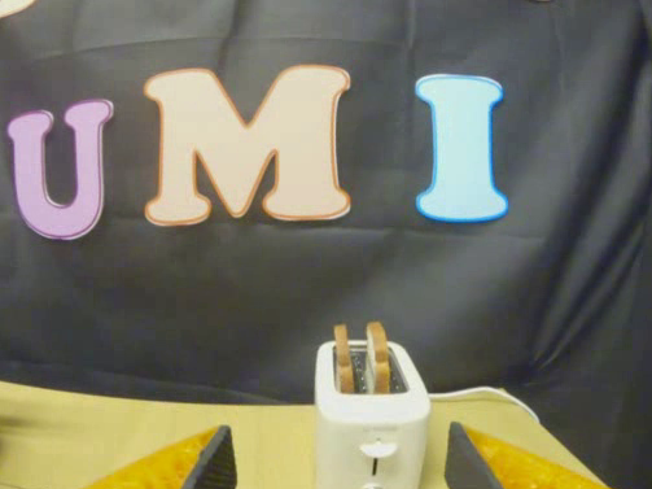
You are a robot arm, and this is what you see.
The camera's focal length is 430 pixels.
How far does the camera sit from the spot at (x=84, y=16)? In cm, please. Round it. 61 cm
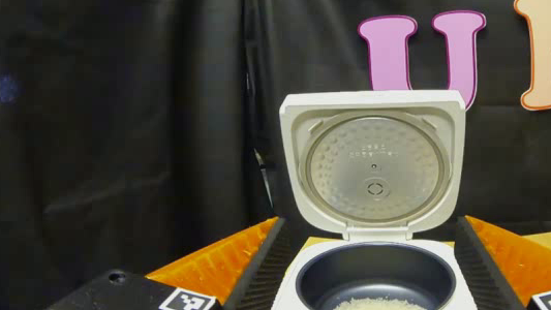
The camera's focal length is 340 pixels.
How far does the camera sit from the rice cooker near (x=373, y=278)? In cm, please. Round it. 48 cm
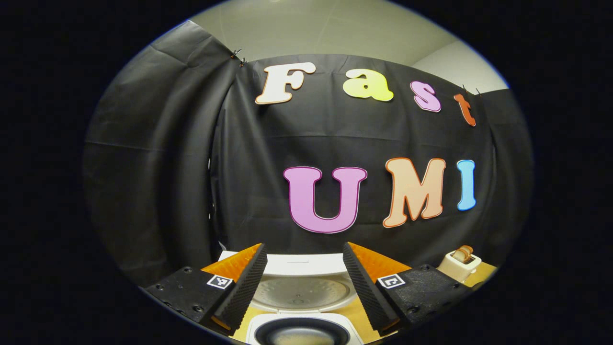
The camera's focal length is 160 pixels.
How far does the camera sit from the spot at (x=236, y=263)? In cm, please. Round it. 9 cm
